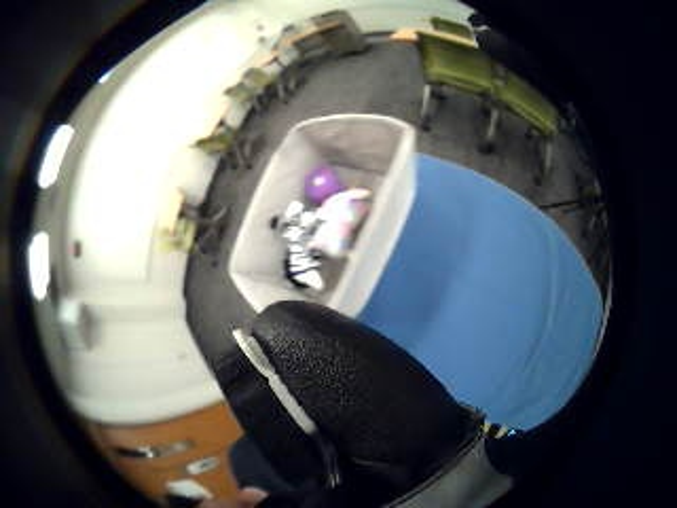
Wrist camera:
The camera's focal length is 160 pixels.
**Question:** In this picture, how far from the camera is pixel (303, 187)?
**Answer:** It's roughly 0.34 m from the lens.

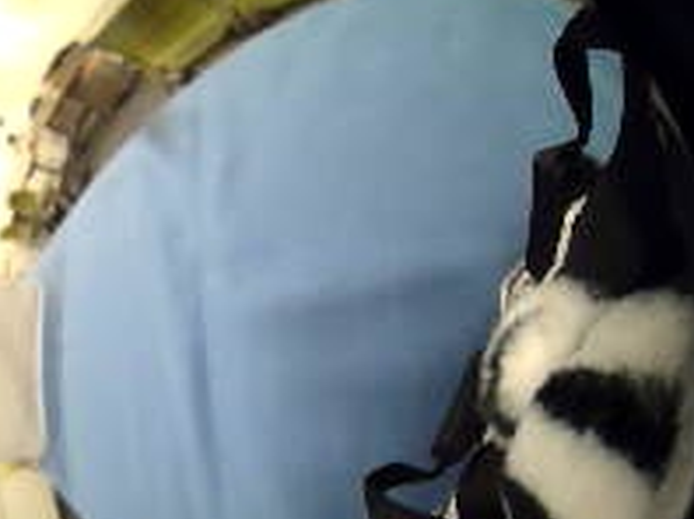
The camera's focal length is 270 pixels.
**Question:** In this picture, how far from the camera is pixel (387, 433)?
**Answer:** It's roughly 0.11 m from the lens.

